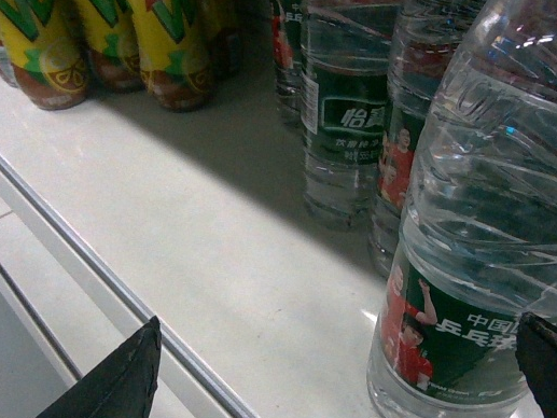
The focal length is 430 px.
In this picture, how far from the camera is the shelf at x=190, y=237?
Answer: roughly 30.6 cm
I want to know how far the surface at x=169, y=289 is from the camera.
Answer: roughly 27.3 cm
Farther one, the surface at x=490, y=183 or the surface at x=339, y=70?
Answer: the surface at x=339, y=70
depth check: the surface at x=453, y=239 beyond the surface at x=106, y=168?
Answer: nope
Estimate the camera's range to the surface at x=423, y=390.
Answer: roughly 15.0 cm
Report the depth value at the surface at x=499, y=247.
Answer: roughly 10.3 cm
distance from the shelf at x=190, y=237 to the surface at x=339, y=70?
Answer: roughly 15.4 cm
Quick check: how far is the surface at x=169, y=289 from the surface at x=106, y=168?
Answer: roughly 14.7 cm
